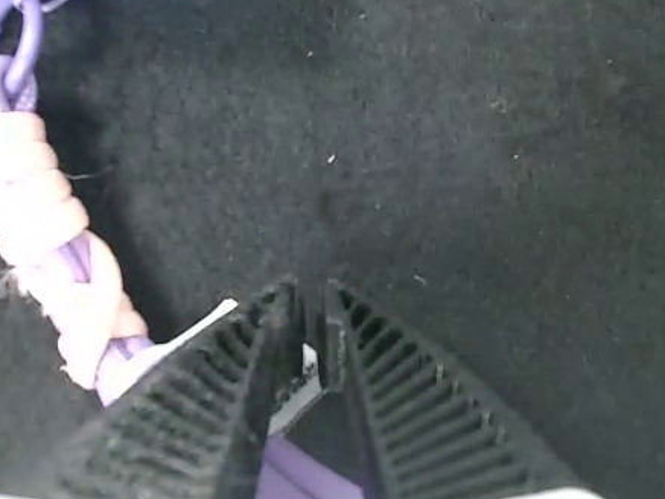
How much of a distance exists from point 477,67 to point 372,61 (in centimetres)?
2.3

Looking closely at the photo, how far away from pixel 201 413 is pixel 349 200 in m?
0.06

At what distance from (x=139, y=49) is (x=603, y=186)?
0.11 m

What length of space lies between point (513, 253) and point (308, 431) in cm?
5.7

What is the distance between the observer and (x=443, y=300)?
0.15 m

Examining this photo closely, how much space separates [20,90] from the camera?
0.457ft

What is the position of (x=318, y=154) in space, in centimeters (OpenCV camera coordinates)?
(-0.3, -2.1, 14.9)

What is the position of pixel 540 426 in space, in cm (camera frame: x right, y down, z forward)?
(4.5, 3.8, 15.0)

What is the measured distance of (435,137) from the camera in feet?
0.49

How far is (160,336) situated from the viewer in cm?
14.9

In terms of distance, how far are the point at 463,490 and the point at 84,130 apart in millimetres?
108

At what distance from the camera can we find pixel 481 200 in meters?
0.15

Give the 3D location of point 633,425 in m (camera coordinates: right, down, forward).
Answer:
(0.065, 0.038, 0.150)

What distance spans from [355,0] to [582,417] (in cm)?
10.3

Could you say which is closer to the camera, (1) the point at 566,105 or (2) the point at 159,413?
(2) the point at 159,413

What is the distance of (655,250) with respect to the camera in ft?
0.50

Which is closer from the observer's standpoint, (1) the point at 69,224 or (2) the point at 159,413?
(2) the point at 159,413

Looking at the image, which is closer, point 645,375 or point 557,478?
point 557,478

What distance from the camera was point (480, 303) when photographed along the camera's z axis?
14.9cm

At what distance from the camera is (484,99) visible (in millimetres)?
150

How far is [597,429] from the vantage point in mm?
150
